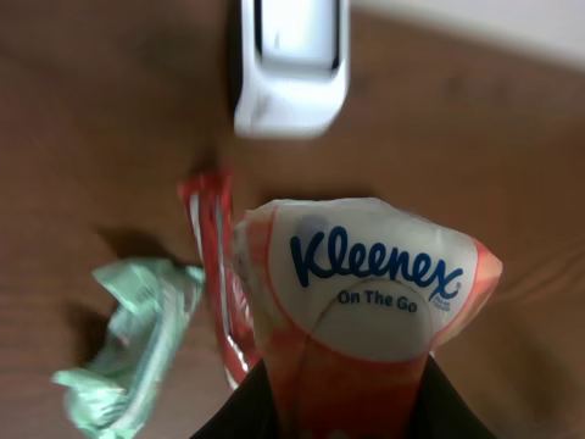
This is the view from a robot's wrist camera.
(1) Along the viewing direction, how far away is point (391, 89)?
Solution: Around 16.6 in.
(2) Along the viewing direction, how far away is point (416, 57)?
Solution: Around 17.5 in.
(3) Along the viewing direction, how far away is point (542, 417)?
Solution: Around 16.3 in.
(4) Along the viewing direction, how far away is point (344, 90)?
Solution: Around 12.5 in.
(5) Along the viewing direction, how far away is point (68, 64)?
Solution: Around 12.2 in.
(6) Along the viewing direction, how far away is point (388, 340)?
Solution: Around 2.7 in.
